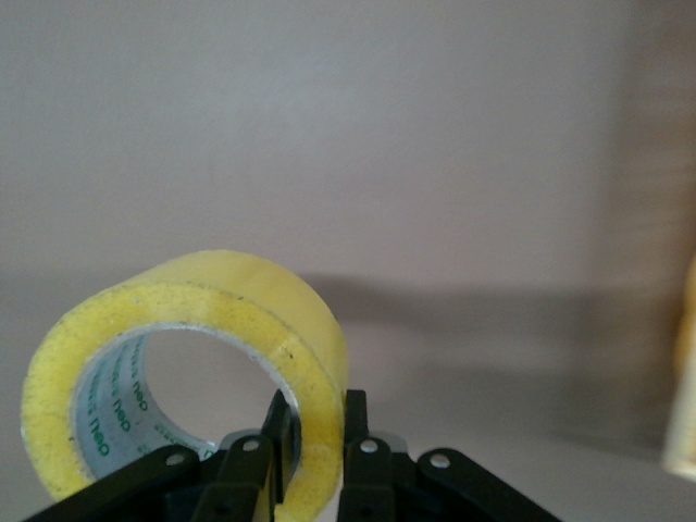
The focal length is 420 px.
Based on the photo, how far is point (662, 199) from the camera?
256 millimetres

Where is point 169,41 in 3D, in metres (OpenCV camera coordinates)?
(-0.123, -0.149, 0.281)

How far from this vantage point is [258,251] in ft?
0.978

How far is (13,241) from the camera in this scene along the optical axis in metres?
0.320

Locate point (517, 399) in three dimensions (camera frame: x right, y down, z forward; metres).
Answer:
(0.116, 0.095, 0.291)

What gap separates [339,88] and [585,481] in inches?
12.53

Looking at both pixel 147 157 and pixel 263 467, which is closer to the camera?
pixel 263 467

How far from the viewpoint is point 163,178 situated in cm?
29.8

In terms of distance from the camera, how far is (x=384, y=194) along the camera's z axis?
0.281 meters

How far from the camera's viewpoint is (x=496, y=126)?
265mm

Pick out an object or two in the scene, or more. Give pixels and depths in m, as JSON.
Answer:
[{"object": "tape", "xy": [173, 359], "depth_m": 0.321}]

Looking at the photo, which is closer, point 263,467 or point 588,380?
point 263,467

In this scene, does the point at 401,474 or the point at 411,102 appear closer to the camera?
the point at 401,474

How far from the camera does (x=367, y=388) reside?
30.4 cm

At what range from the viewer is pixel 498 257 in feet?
0.911

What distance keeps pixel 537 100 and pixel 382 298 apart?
160mm

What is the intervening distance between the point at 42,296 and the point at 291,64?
0.260 metres

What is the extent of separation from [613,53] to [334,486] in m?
0.280
